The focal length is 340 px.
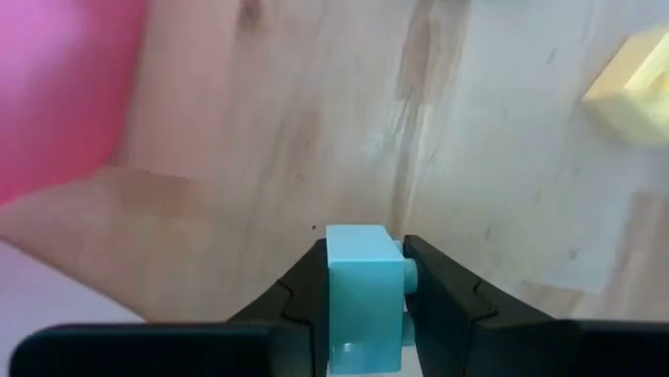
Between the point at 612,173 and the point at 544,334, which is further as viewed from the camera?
the point at 612,173

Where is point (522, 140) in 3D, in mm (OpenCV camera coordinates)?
(77, -21, 140)

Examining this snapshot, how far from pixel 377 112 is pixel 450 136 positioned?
31 mm

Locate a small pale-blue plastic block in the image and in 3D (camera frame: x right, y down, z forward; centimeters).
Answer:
(365, 298), at (0.7, 2.6, 8.3)

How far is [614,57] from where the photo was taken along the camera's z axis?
13.9 centimetres

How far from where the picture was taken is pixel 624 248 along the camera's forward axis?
0.147 meters

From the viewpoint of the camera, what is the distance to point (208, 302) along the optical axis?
13.7 centimetres

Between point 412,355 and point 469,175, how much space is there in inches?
3.18

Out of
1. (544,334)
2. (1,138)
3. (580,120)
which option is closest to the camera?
(544,334)

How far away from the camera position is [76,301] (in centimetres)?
13.0

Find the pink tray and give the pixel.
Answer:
[58,95]

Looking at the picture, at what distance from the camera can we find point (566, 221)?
0.144 metres

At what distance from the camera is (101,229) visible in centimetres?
13.2

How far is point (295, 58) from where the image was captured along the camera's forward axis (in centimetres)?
13.1

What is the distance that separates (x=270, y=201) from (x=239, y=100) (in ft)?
0.135

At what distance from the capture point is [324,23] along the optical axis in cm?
13.0

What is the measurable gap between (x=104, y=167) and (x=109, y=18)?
0.054 meters

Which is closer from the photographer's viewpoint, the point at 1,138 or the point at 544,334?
the point at 544,334

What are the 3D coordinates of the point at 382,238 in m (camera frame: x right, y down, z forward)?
(0.013, 0.014, 0.102)
